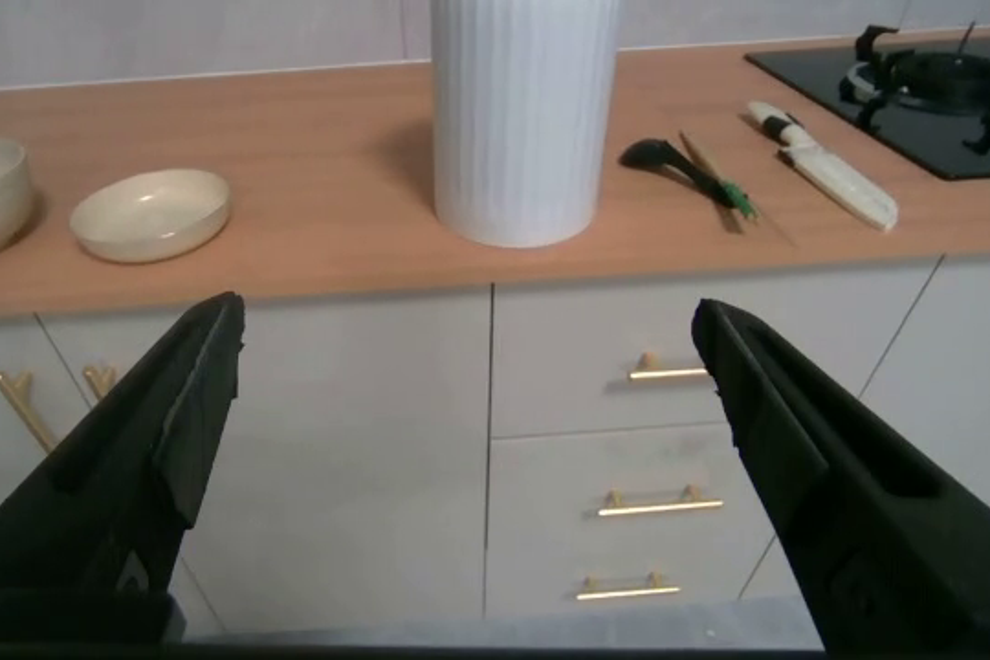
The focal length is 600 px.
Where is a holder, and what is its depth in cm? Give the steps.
Pixel: (523, 114)
Edges: (433, 124), (605, 124)
Apparent span = 605 - 433 = 172 px
True span ≈ 12.8 cm
Distance from the camera = focal length · true span / apparent span = 600 · 12.8 / 172 = 44.7 cm
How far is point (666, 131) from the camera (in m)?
0.662
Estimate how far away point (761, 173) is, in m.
0.578
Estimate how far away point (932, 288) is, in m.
0.531
